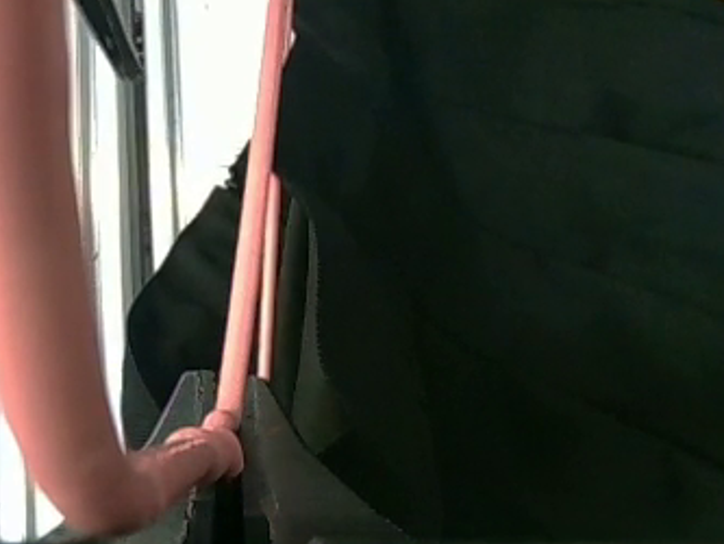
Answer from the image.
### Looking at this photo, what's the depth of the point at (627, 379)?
295mm

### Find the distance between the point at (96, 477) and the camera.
62mm

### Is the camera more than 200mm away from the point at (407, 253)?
yep

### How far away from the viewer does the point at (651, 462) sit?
282mm

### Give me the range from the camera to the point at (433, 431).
306mm

